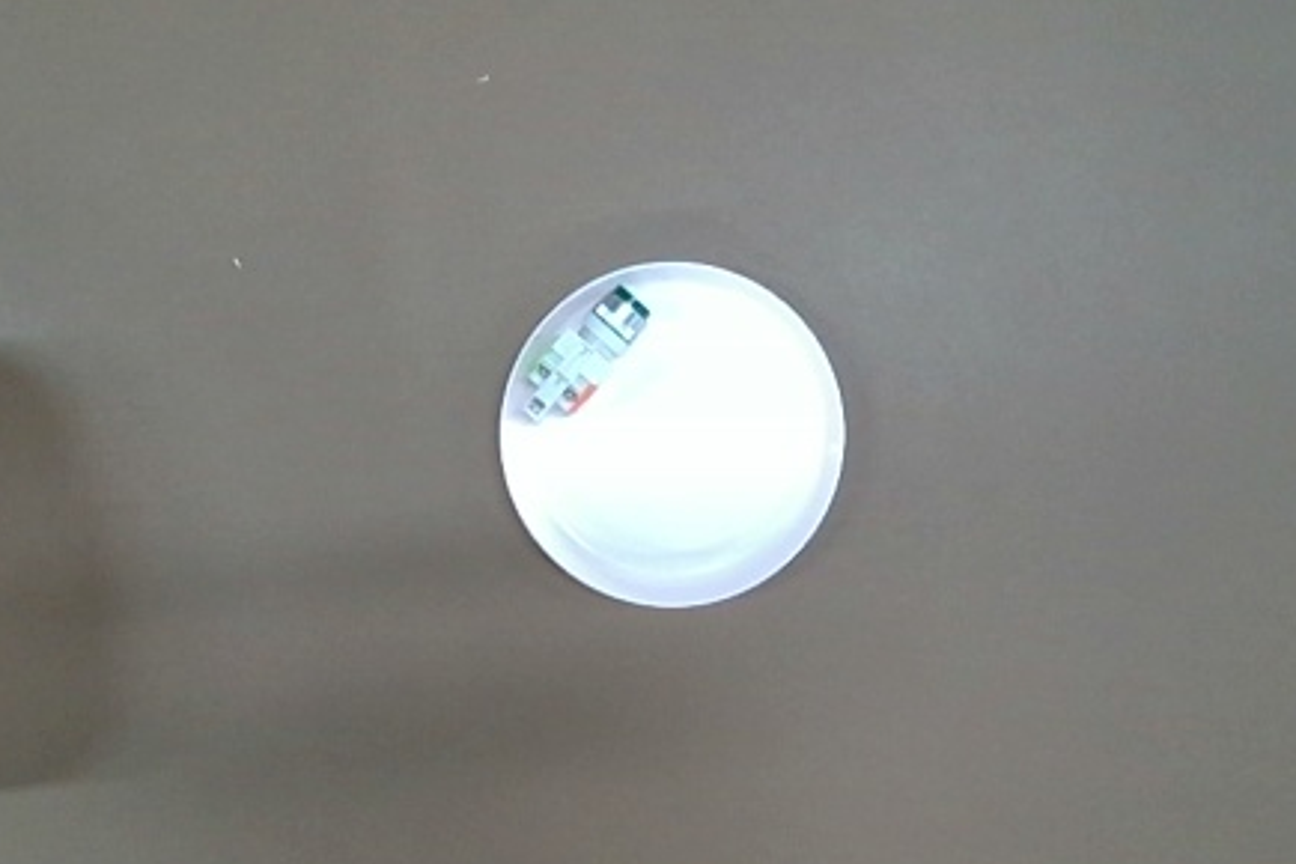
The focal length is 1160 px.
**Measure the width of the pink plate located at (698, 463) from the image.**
Around 18.6 centimetres, I'd say.

